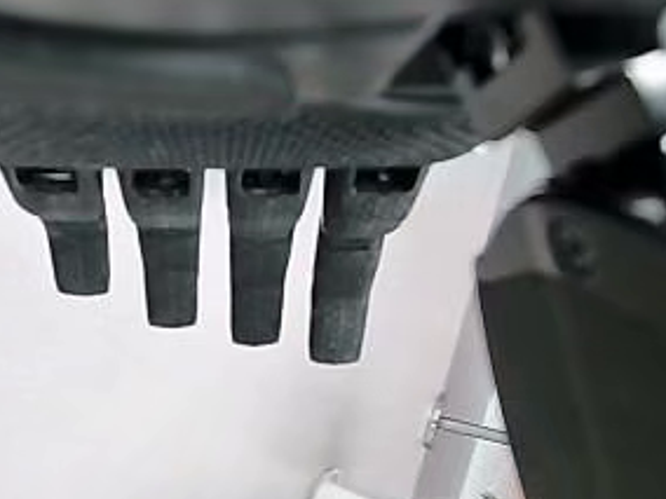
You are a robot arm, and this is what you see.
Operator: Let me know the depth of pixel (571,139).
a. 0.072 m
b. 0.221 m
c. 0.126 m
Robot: a. 0.072 m
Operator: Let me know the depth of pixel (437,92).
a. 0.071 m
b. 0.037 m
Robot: a. 0.071 m
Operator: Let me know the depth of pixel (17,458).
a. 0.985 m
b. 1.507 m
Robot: a. 0.985 m
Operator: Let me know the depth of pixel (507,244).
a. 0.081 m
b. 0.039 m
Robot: a. 0.081 m
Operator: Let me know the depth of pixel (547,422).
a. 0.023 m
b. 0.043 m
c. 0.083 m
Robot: c. 0.083 m
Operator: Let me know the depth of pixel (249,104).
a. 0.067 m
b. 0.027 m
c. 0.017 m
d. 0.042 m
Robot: a. 0.067 m
